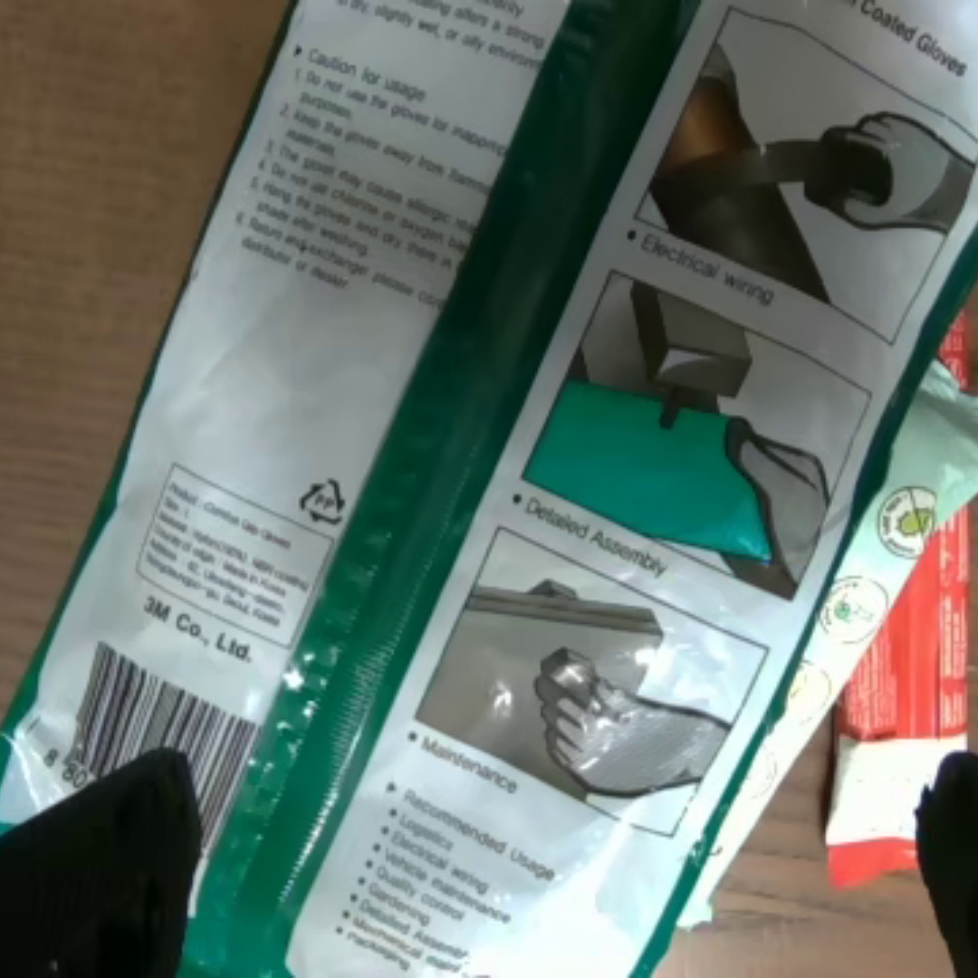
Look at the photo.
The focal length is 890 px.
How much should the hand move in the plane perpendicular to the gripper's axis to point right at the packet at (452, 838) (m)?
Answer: Translate 0.017 m left and 0.053 m down.
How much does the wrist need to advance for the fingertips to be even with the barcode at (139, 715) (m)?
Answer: Roughly 0.059 m ahead of the tips.
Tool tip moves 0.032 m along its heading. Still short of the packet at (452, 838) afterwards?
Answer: Yes
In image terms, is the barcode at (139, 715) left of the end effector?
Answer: Yes
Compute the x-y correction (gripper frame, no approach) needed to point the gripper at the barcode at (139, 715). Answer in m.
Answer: Move 0.077 m left and 0.039 m down.
